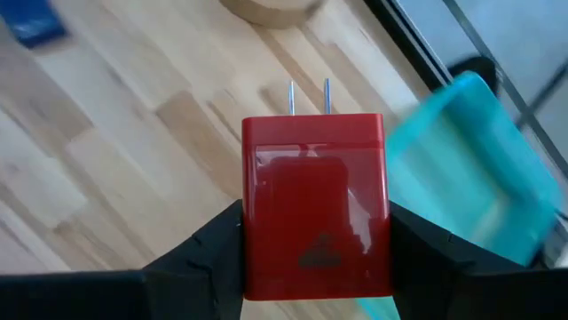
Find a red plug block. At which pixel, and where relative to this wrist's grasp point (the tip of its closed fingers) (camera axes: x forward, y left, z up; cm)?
(314, 204), offset (-2.5, 0.3, 0.6)

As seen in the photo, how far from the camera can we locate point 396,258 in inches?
3.37

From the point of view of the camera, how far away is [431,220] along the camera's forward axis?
0.34m

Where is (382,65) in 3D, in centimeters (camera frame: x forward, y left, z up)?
(34.6, -11.3, 11.6)

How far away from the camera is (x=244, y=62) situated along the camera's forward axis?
0.968ft

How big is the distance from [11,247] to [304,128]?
0.27m

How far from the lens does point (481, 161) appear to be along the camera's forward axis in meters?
0.37

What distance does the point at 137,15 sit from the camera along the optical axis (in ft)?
0.88

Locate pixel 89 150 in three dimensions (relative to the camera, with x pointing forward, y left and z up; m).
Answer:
(0.245, 0.172, 0.010)

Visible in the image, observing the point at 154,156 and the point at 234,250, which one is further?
the point at 154,156

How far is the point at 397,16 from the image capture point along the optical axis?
0.34 m

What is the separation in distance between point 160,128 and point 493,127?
368 millimetres

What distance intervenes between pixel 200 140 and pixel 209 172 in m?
0.03

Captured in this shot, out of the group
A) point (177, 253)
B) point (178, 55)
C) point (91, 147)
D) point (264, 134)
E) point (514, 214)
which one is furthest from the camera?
point (514, 214)

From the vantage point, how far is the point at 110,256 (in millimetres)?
241

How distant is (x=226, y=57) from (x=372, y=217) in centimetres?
25.5

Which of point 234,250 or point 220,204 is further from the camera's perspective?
point 220,204

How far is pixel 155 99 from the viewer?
0.27 metres
